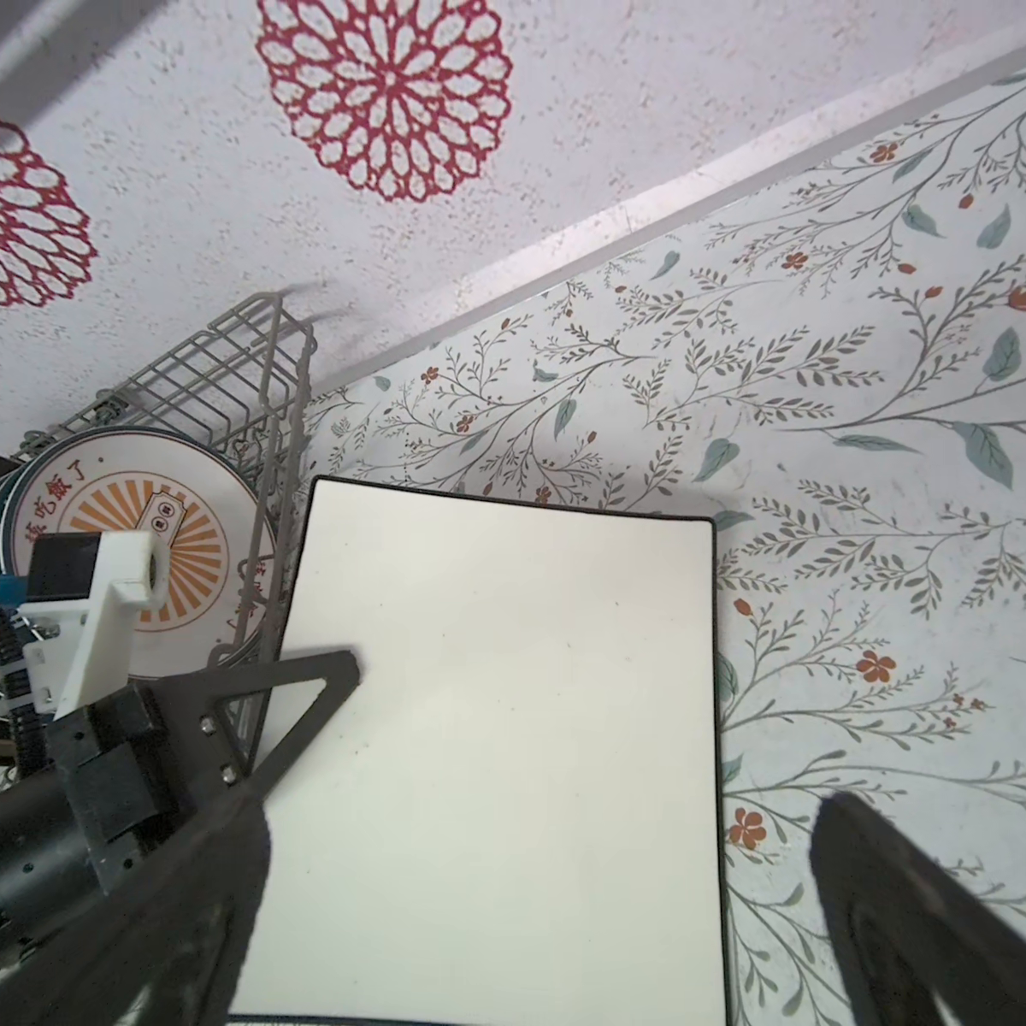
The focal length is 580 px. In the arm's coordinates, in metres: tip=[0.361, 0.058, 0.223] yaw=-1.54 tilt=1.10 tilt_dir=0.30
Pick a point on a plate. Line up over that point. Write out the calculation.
Plate: at (117, 479)
Spot straight below the gripper: (761, 861)
Offset right in the image ≈ -0.371 m
Offset up in the image ≈ 0.225 m
Image right, in the arm's axes = (cos(yaw), sin(yaw)) = (cos(-1.54), sin(-1.54)) = (0.031, -1.000)
Image up, in the arm's axes = (-sin(yaw), cos(yaw)) = (1.000, 0.031)
Move = offset right × image right + offset up × image up = -0.371 × (0.031, -1.000) + 0.225 × (1.000, 0.031) = (0.213, 0.378) m
New position = tip + move = (0.361, 0.058) + (0.213, 0.378) = (0.574, 0.436) m
Distance to move = √(0.213² + 0.378²) = 0.434 m
Lined up already (within 0.02 m)? 0.434 ≥ 0.02, so no
